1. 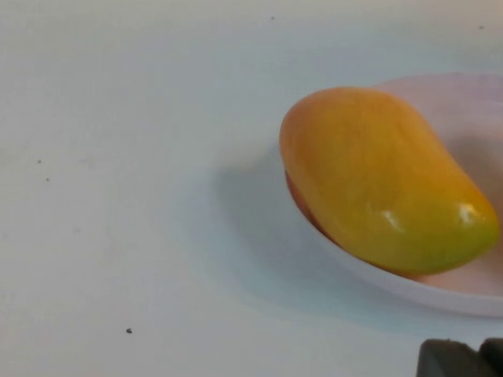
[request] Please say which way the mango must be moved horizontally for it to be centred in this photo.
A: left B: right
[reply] A: left
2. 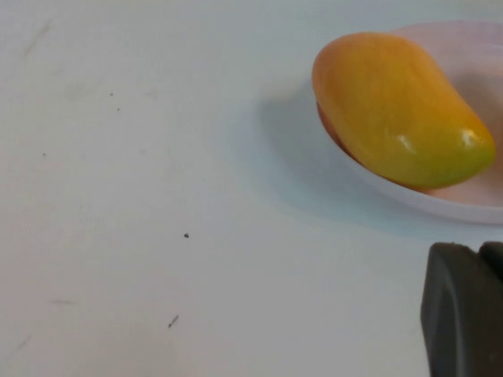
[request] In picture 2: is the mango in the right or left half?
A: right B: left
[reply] A: right
